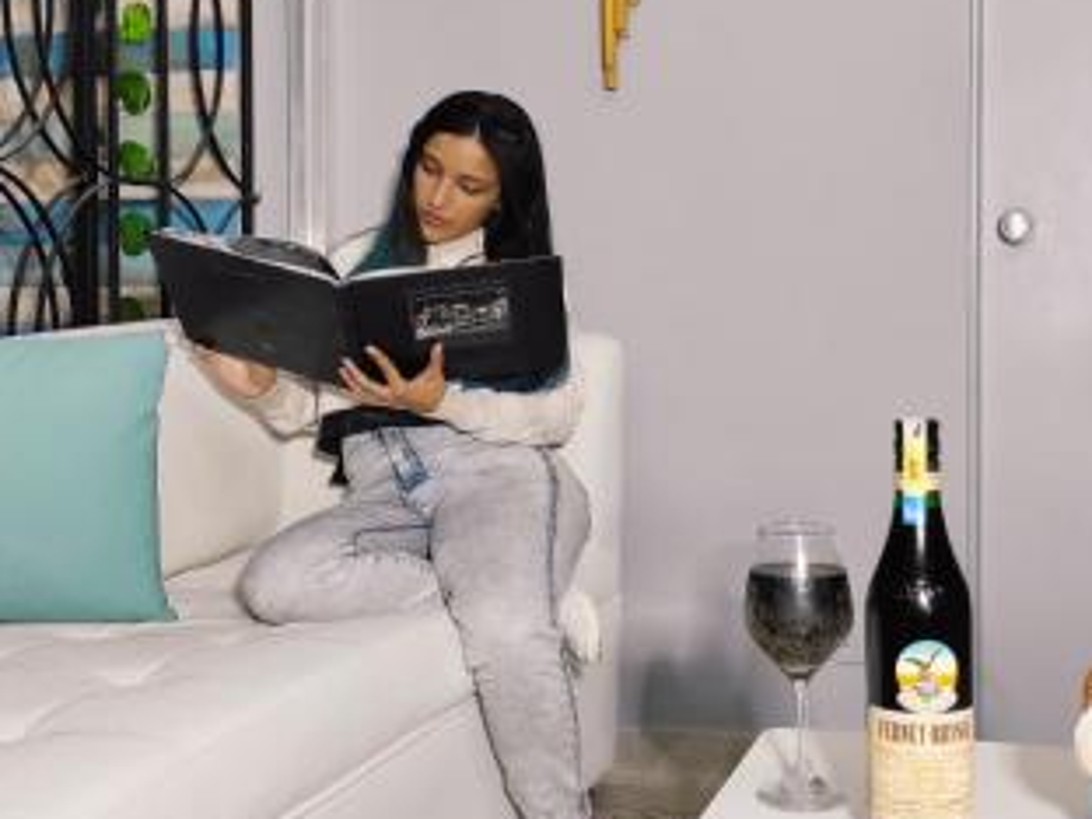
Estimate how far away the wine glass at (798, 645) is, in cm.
146.6
